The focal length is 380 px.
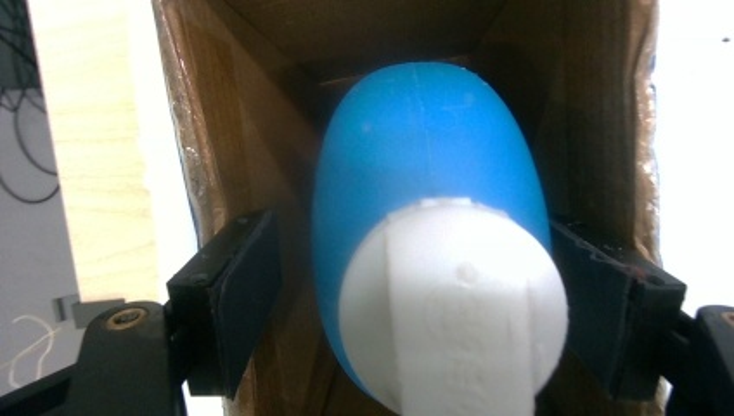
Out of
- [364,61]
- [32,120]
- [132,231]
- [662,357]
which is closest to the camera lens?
[662,357]

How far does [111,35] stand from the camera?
0.272 m

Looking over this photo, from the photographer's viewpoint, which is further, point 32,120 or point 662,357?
point 32,120

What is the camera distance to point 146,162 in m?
0.270

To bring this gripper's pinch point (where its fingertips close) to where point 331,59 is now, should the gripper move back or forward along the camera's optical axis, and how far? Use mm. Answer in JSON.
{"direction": "forward", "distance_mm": 61}

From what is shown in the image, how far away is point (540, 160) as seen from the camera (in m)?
0.118

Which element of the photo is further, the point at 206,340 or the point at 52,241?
the point at 52,241

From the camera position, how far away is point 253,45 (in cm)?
12.4

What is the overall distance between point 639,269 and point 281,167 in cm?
10.9

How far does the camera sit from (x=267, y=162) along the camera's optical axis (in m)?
0.124

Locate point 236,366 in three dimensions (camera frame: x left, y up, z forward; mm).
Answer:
(25, -30, 70)

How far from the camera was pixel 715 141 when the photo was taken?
224mm

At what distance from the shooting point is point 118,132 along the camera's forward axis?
0.280 metres

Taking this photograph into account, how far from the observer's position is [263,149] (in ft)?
0.401

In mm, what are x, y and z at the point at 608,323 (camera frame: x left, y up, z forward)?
(-44, -21, 67)

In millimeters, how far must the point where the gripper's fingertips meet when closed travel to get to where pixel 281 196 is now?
40

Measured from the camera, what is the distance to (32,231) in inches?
41.67

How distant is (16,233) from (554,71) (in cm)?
142.7

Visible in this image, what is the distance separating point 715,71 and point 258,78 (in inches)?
10.36

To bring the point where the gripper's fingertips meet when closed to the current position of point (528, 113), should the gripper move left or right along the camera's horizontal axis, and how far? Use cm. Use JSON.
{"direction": "right", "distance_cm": 4.5}

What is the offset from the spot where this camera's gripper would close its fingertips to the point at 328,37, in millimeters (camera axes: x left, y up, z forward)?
(25, 74, 33)

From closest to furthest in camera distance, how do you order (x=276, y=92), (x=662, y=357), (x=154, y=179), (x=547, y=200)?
(x=662, y=357) < (x=547, y=200) < (x=276, y=92) < (x=154, y=179)

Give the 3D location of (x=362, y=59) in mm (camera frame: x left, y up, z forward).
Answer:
(2, 73, 184)

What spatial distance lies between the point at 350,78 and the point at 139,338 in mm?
180

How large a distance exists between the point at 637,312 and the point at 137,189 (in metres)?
0.313

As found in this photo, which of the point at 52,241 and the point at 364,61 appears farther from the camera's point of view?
the point at 52,241

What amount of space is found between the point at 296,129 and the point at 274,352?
0.093 metres
